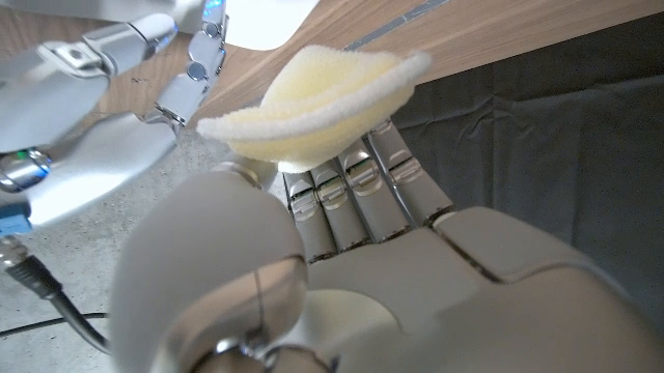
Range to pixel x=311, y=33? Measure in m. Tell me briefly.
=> About 0.266 meters.
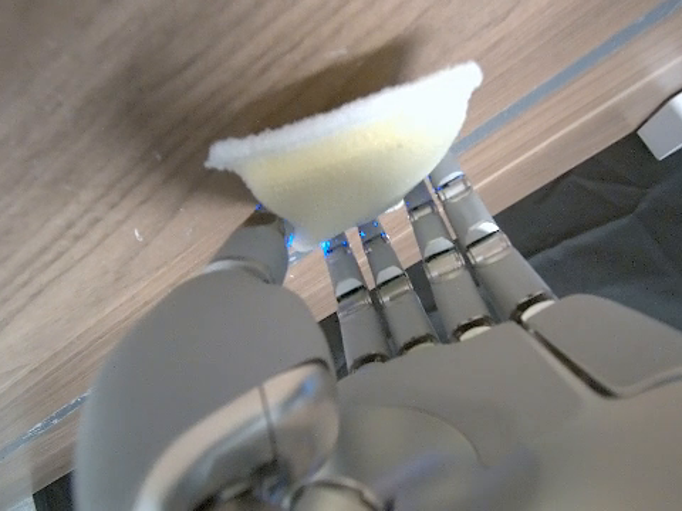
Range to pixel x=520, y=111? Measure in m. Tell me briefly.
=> About 0.183 meters.
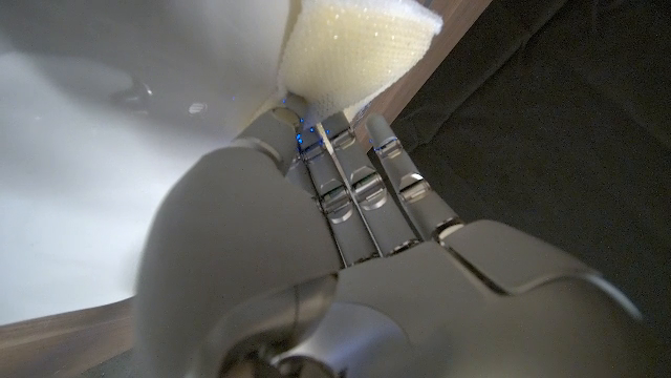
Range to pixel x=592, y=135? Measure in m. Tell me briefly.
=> About 0.366 meters.
